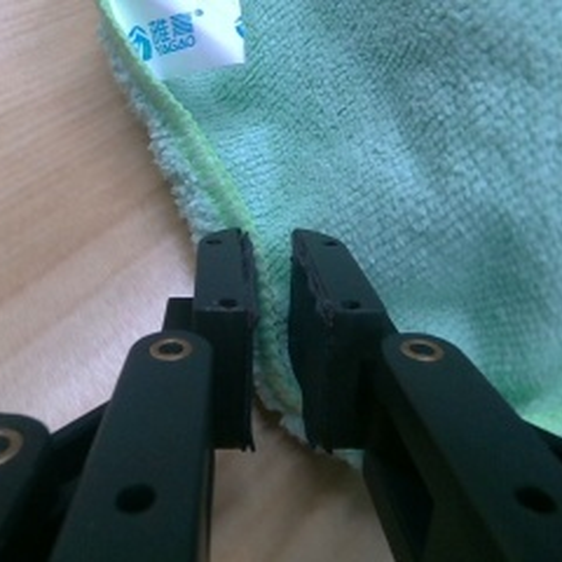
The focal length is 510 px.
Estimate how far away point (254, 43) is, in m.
0.121
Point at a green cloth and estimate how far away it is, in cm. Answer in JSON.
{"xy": [490, 136], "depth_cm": 10.5}
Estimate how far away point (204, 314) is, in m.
0.077
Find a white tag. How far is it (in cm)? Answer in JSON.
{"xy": [183, 33], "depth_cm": 12.2}
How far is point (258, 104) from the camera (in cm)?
12.1
